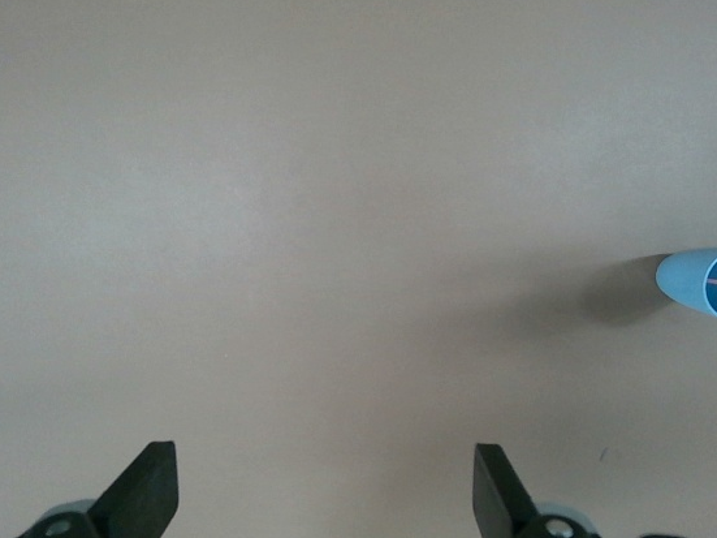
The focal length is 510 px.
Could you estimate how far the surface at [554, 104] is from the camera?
23.5 inches

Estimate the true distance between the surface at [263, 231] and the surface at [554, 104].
14.8 inches

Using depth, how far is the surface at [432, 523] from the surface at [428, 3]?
25.1 inches

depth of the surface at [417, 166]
23.7 inches

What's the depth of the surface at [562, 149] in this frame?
23.7 inches

